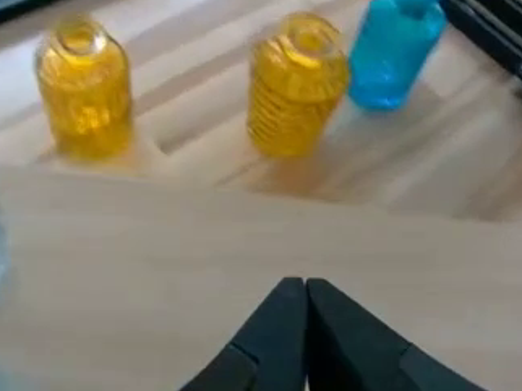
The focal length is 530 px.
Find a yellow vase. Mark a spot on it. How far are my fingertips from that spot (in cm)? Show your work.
Where the fingertips would meet: pixel (309, 301), depth ~ 11.0 cm
Yellow vase: pixel (299, 60), depth ~ 35.0 cm
Ahead = object depth - fingertip depth = 35.0 - 11.0 = 24.0 cm
Right of the fingertips ~ 1.5 cm
Down from the fingertips ~ -11.8 cm
Straight-line distance = sqrt(ahead**2 + right**2 + down**2) = sqrt(24.0**2 + 1.5**2 + (-11.8)**2) = 26.8 cm
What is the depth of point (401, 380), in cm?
6.4
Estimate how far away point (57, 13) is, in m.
0.458
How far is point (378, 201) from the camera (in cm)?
41.9
